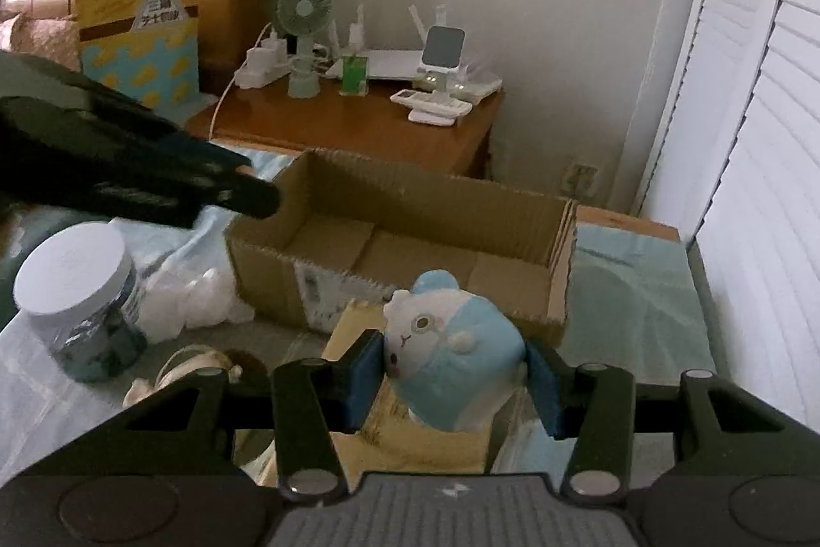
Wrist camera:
Input: Ranking the cardboard box and the fluffy white toy by distance from the camera, which comes out farther?
(A) the fluffy white toy
(B) the cardboard box
Output: (B) the cardboard box
Input: How broad is the squishy blue-and-white plush?
(A) 0.9 cm
(B) 1.5 cm
(C) 2.7 cm
(D) 4.8 cm
Output: (D) 4.8 cm
Input: closest to cam between the hard jar and the squishy blue-and-white plush?
(A) the hard jar
(B) the squishy blue-and-white plush
Output: (B) the squishy blue-and-white plush
